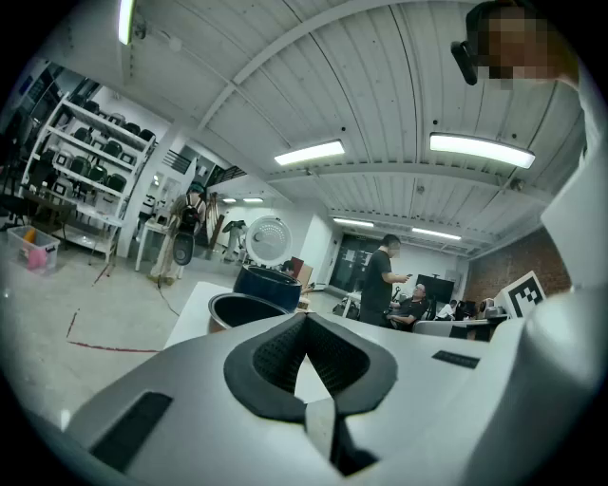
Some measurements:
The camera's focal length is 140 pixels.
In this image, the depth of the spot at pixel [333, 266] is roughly 5.24 m.
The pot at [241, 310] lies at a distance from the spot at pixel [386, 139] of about 2.36 m.
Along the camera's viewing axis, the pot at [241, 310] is 0.40 m out.
